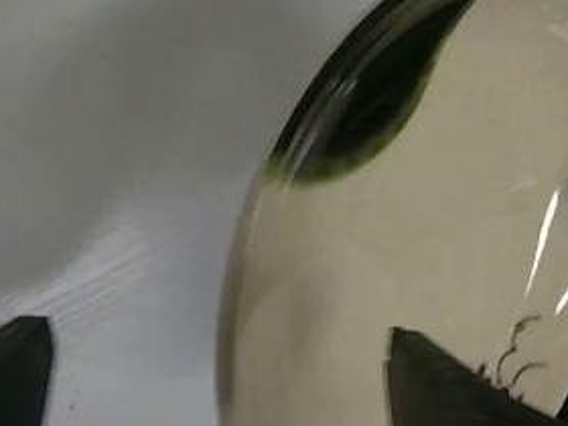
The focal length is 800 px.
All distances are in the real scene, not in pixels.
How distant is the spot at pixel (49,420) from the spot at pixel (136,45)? Approximately 13.8 centimetres.
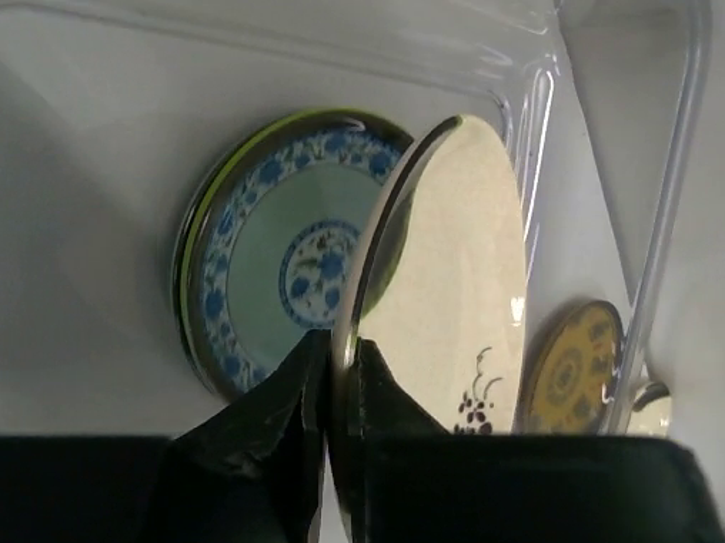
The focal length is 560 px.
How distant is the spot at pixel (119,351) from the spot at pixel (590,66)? Approximately 34.4 centimetres.
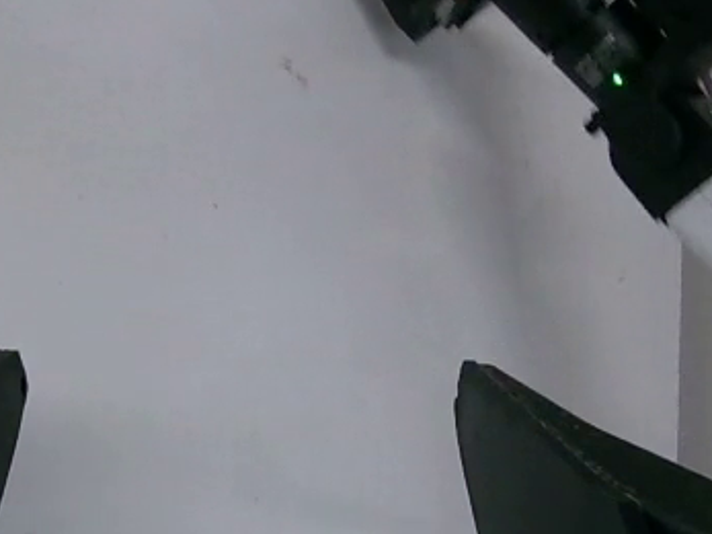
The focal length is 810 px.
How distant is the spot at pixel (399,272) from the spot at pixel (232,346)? Approximately 15.7 centimetres.
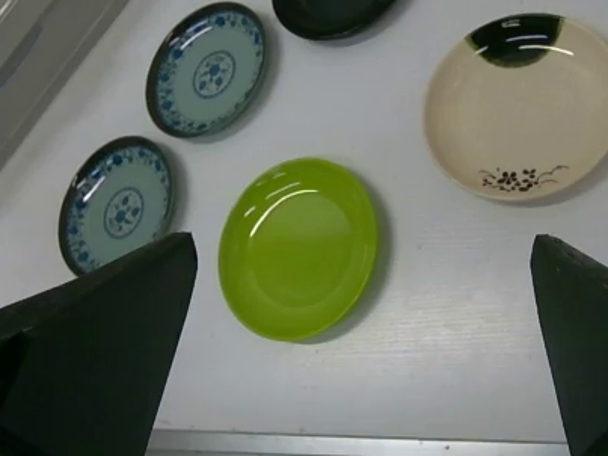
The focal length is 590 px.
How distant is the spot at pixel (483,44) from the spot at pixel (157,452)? Approximately 43.8 centimetres.
